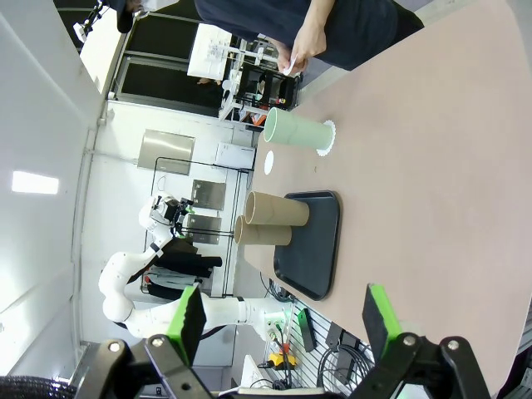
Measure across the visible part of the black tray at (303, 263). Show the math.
Actual span ~ 26.7 cm
Edge pixels: (301, 292), (312, 192)
Span in pixels = sqrt((312 - 301)**2 + (292 - 192)**2) = 101 px
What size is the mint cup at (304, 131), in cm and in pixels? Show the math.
Actual span ~ 17.5 cm
Edge pixels: (265, 123), (332, 138)
Span in pixels = sqrt((332 - 265)**2 + (138 - 123)**2) = 69 px
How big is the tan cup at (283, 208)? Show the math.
Actual span ~ 17.0 cm
Edge pixels: (245, 207), (308, 210)
Span in pixels = sqrt((308 - 245)**2 + (210 - 207)**2) = 63 px
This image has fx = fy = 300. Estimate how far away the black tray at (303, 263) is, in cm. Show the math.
Depth = focal length * actual span / span in pixels = 300 * 26.7 / 101 = 79.3 cm
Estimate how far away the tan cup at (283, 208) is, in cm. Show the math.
Depth = focal length * actual span / span in pixels = 300 * 17.0 / 63 = 81.0 cm
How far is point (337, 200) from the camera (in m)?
0.66
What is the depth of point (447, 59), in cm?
38.6
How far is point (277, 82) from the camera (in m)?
3.35
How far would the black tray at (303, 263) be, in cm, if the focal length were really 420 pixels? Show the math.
Depth = focal length * actual span / span in pixels = 420 * 26.7 / 101 = 111.0 cm
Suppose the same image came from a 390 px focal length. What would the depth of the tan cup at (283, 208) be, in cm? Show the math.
Depth = focal length * actual span / span in pixels = 390 * 17.0 / 63 = 105.2 cm
